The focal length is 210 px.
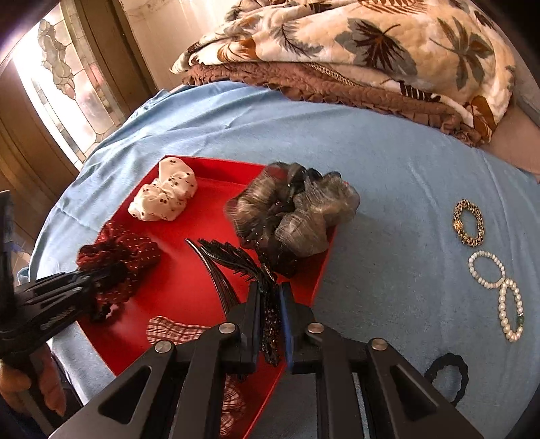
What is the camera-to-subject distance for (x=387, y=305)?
0.459 ft

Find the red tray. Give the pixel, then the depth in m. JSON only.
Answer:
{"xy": [189, 287], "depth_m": 0.173}

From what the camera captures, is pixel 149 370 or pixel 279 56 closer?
pixel 149 370

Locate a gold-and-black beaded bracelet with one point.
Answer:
(468, 223)

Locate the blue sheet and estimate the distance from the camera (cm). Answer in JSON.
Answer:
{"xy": [388, 203], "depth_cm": 19.1}

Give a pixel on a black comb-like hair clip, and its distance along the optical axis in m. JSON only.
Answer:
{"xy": [237, 258], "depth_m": 0.132}

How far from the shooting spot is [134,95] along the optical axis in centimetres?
71.8

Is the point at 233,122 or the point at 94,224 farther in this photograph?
the point at 233,122

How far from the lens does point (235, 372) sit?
0.066m

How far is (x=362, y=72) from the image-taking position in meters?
0.256

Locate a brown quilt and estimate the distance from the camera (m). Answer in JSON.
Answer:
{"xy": [321, 84], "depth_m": 0.317}

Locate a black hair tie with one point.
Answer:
[449,378]

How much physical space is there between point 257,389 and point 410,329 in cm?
12.9

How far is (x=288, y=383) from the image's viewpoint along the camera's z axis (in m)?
0.122

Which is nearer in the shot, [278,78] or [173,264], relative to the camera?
[173,264]

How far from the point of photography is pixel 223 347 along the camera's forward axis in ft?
0.228

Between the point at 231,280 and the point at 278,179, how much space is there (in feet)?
0.301

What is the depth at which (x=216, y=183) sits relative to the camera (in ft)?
0.786

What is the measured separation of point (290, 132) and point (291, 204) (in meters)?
0.188

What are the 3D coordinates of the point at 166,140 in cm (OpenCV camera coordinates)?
(-19.2, -17.8, 33.6)

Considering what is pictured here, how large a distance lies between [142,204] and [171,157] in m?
0.073

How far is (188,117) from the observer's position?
38.5 cm

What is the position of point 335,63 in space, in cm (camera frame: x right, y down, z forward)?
(12.6, -30.8, 26.8)
